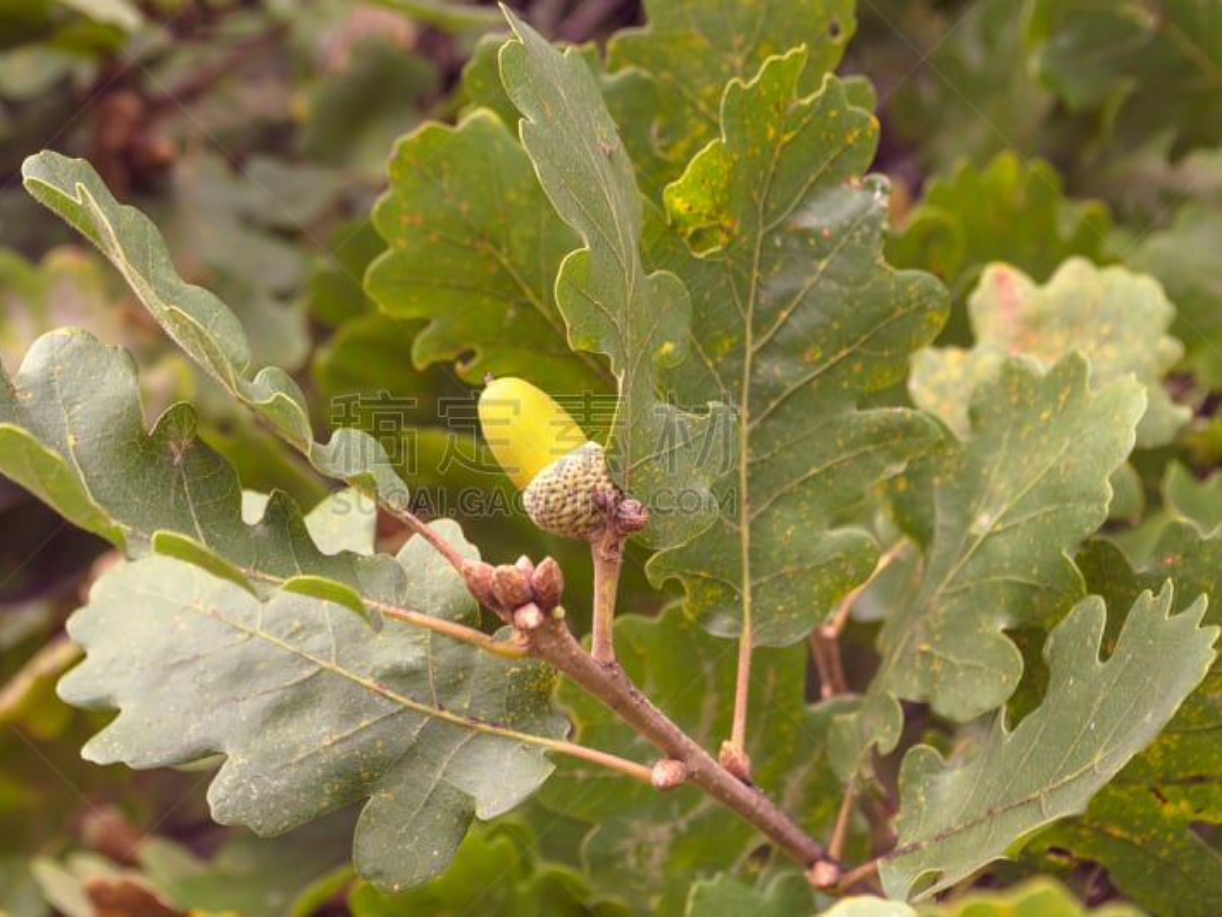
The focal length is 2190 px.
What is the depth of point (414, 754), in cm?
30.1
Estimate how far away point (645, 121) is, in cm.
36.4
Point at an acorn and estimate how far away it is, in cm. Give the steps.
Position in the image: (547, 459)
Edges: (492, 381), (600, 531)
Size in the image = sqrt((600 - 492)^2 + (531 - 381)^2) = 185 px
True size ≈ 2.4 cm
Distance = focal length * true size / size in the image = 2190 * 2.4 / 185 = 28.4 cm
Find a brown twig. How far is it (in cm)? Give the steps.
Position in the image: (667, 736)
Edges: (533, 626), (840, 871)
Size in the image = sqrt((840 - 533)^2 + (871 - 626)^2) = 393 px
True size ≈ 5.3 cm
Distance = focal length * true size / size in the image = 2190 * 5.3 / 393 = 29.5 cm
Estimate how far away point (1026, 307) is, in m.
0.40
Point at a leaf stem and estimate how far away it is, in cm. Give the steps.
Position in the image: (450, 630)
Edges: (362, 600), (526, 654)
Size in the image = sqrt((526 - 362)^2 + (654 - 600)^2) = 173 px
True size ≈ 2.3 cm
Distance = focal length * true size / size in the image = 2190 * 2.3 / 173 = 29.1 cm
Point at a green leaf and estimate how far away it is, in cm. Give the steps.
Position in the image: (793, 352)
Edges: (788, 642), (798, 52)
Size in the image = sqrt((798 - 788)^2 + (642 - 52)^2) = 590 px
True size ≈ 8.9 cm
Distance = focal length * true size / size in the image = 2190 * 8.9 / 590 = 33.0 cm
